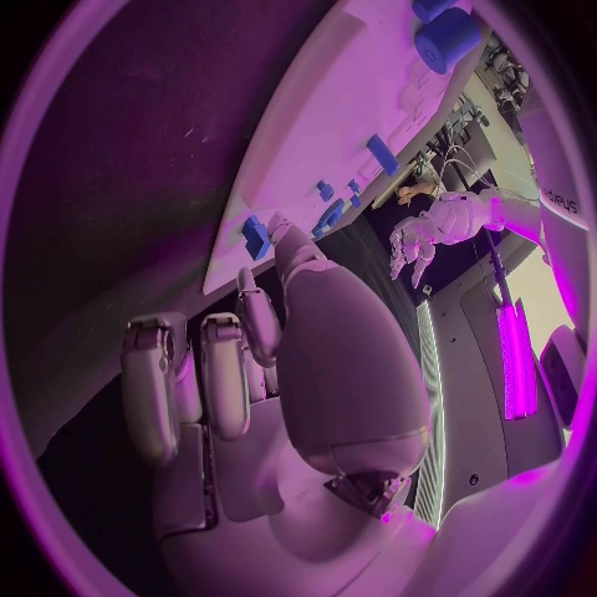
- point (x=353, y=188) distance from viewpoint: 24.0 centimeters
- distance between point (x=353, y=188) and point (x=430, y=251): 24.1 centimeters
- farther from viewpoint point (x=423, y=285) vs point (x=430, y=251): point (x=423, y=285)
- point (x=393, y=169) z distance from camera: 12.6 centimeters
- more distant of point (x=412, y=225) / point (x=182, y=202): point (x=412, y=225)
- point (x=241, y=132) distance to camera: 6.9 centimeters
- Euclidean distance point (x=182, y=202) to point (x=393, y=169): 17.5 centimeters
